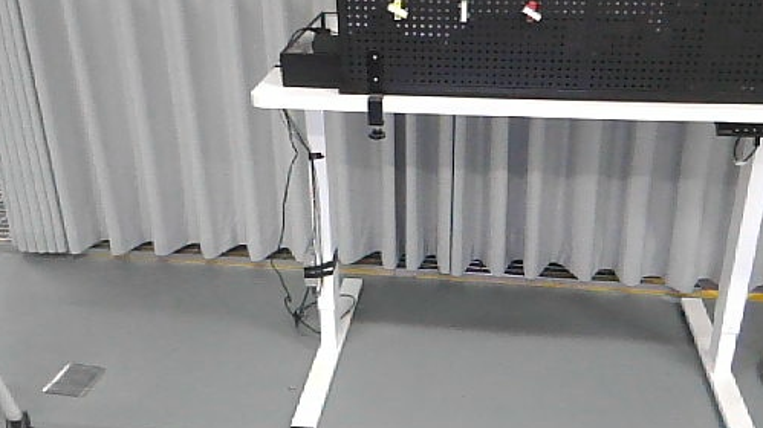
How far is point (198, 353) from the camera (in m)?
2.21
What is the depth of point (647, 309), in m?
2.32
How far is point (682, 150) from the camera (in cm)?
219.5
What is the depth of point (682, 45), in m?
1.40
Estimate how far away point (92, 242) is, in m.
2.63
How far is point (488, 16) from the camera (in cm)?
141.3
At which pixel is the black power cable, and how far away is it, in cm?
(297, 145), 228.0 cm
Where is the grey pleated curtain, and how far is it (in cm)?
(138, 0), 222.0 cm
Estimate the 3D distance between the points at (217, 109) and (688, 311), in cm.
157.7
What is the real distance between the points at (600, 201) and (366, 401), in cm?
92.1
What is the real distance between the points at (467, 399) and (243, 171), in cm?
103.7
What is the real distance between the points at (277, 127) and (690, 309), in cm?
139.4
